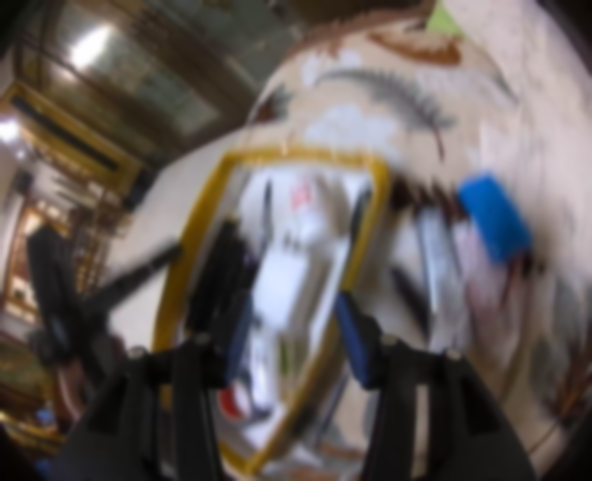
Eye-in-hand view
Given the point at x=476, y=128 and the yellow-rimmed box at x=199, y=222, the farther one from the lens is the yellow-rimmed box at x=199, y=222.
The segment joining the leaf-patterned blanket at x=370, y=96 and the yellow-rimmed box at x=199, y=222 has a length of 9.8 inches.
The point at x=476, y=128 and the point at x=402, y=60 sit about 6.4 inches from each other.
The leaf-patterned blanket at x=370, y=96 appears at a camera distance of 8.7 inches.
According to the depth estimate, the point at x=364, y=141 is 8.2 inches from the camera.
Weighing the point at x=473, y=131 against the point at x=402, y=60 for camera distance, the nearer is the point at x=473, y=131.
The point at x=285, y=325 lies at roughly 5.9 inches from the camera.
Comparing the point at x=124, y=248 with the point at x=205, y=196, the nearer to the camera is the point at x=205, y=196.
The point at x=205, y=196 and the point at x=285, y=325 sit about 6.7 inches from each other.
